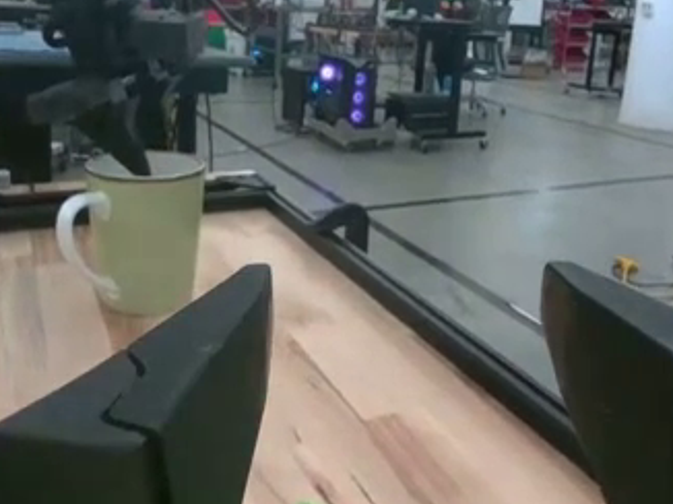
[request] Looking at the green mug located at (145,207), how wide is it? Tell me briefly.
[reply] The width of the green mug located at (145,207) is 10.8 cm.
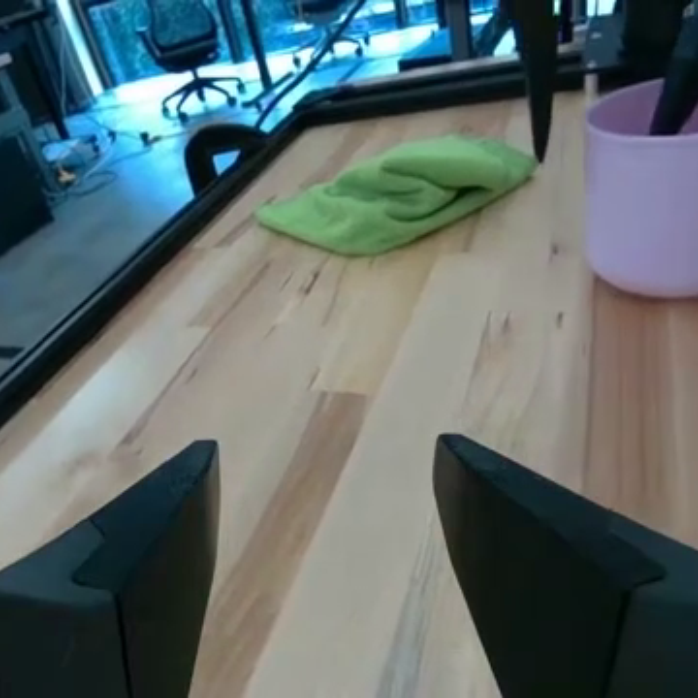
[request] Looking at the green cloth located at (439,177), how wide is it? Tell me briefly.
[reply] The width of the green cloth located at (439,177) is 6.2 cm.
